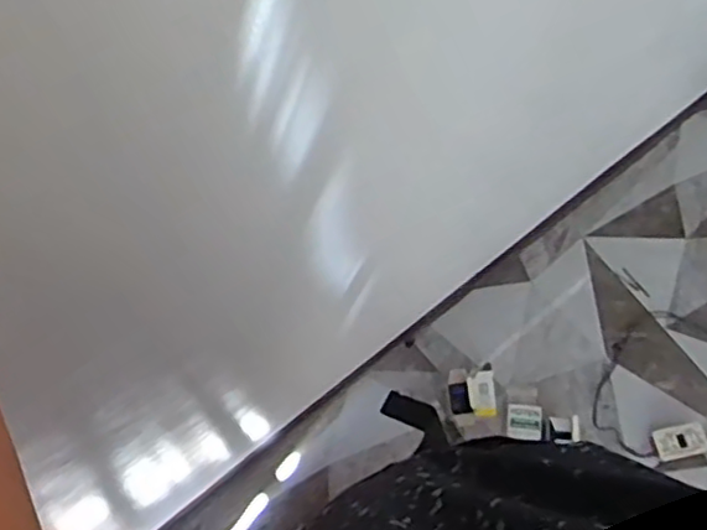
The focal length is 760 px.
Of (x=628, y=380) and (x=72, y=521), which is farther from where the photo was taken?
(x=628, y=380)

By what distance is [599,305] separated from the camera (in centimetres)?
197.9

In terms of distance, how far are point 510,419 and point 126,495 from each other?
0.903m

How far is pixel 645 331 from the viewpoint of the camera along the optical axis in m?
1.924

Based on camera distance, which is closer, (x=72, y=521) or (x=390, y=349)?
(x=72, y=521)

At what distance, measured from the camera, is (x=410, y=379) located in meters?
1.921

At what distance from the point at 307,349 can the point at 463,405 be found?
38.9cm

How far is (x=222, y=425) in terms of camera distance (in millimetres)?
1799

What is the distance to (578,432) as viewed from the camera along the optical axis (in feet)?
5.713

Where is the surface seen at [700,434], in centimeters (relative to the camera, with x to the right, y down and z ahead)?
(81.0, 39.6, 179.8)

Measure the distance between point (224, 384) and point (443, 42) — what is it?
1.010m

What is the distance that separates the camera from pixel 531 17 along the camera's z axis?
6.100ft

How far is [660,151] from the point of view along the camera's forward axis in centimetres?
207.1

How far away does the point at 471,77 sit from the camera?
194.0 cm

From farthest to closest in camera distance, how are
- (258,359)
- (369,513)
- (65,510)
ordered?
(258,359)
(65,510)
(369,513)

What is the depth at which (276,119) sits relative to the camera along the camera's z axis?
0.722m

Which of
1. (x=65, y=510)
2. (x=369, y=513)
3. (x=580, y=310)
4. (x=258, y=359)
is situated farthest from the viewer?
(x=580, y=310)

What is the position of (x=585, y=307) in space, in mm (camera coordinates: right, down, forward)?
(598, 110, 1977)

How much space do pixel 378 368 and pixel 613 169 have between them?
83.6 centimetres

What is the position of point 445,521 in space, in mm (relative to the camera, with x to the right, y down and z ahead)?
(52, 147, 435)

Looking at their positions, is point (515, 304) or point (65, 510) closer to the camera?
point (65, 510)

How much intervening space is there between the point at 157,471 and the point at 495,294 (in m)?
0.954

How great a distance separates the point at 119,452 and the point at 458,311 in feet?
2.964
